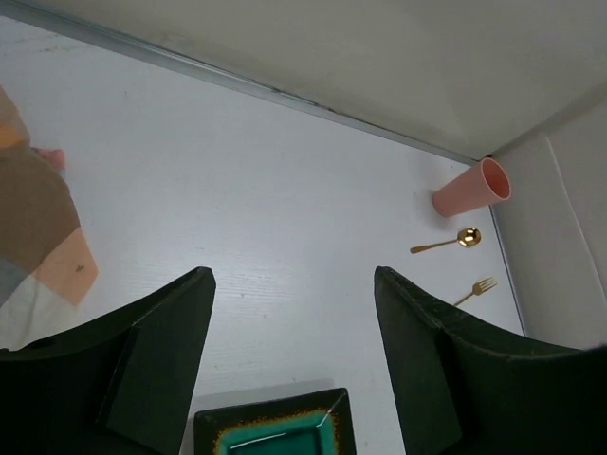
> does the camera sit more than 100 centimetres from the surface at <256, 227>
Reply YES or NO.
NO.
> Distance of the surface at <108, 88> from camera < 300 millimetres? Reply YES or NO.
NO.
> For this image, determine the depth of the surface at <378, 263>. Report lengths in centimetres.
Roughly 63.0 centimetres from the viewpoint.
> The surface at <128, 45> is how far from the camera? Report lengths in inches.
Its depth is about 20.4 inches.
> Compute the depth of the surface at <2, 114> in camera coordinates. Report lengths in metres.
It's about 0.361 metres away.
